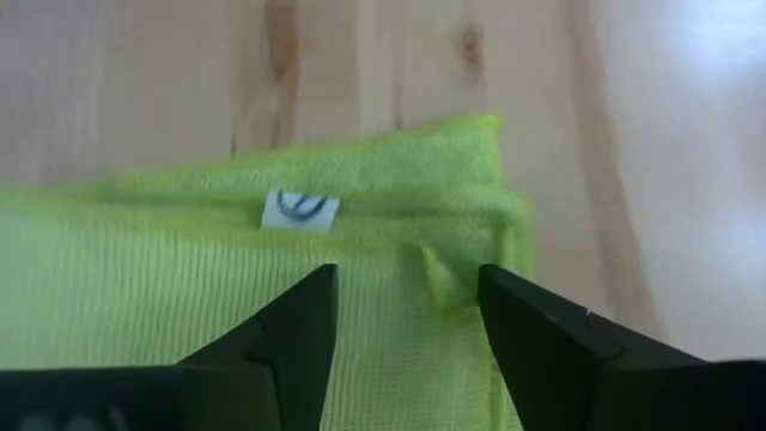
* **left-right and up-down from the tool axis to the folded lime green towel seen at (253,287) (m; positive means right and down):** -0.050, +0.008
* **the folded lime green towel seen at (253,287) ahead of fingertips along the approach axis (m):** 0.008
